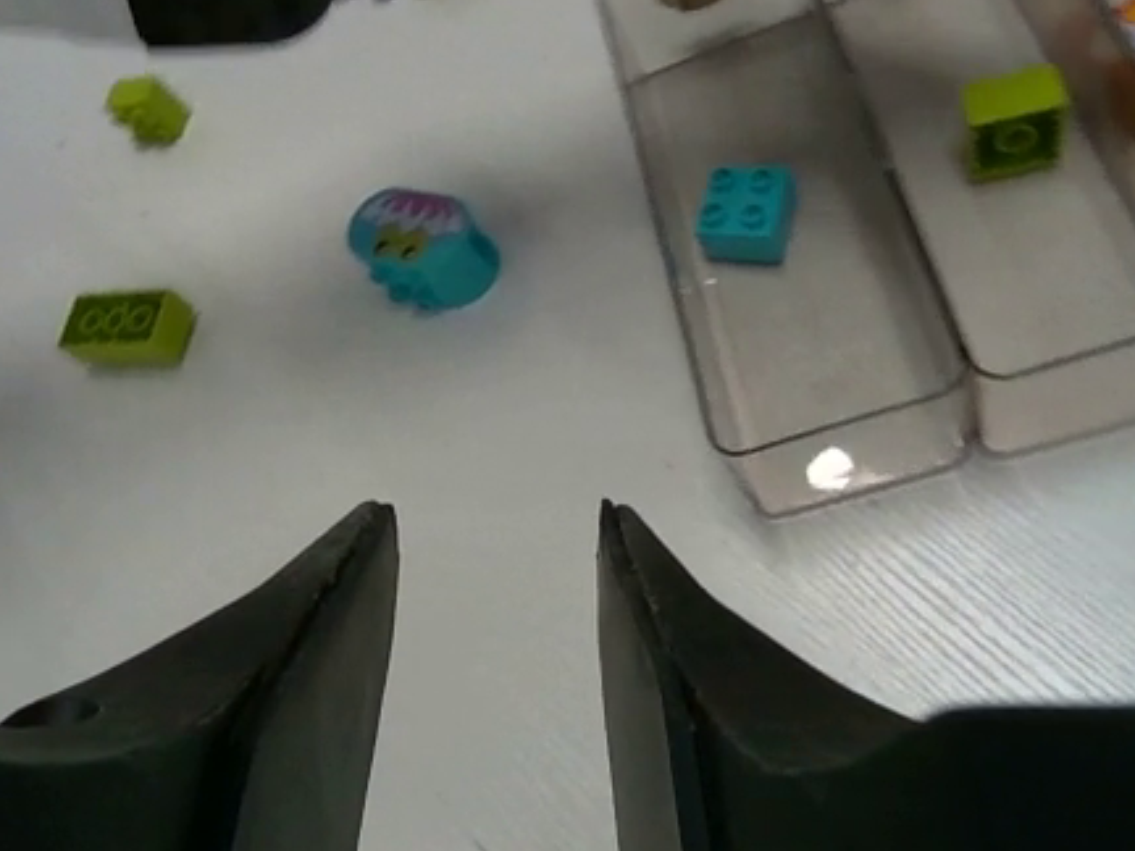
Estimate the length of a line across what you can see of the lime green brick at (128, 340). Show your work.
Actual span ~ 3.9 cm
Edges: (128, 292), (128, 366)
Apparent span = 366 - 292 = 74 px
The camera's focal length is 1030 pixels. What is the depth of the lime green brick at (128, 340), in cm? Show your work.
Distance = focal length * actual span / apparent span = 1030 * 3.9 / 74 = 54.3 cm
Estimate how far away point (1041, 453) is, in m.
0.34
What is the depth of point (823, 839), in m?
0.05
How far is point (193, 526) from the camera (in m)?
0.46
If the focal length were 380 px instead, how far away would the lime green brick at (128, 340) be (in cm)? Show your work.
Distance = focal length * actual span / apparent span = 380 * 3.9 / 74 = 20.0 cm
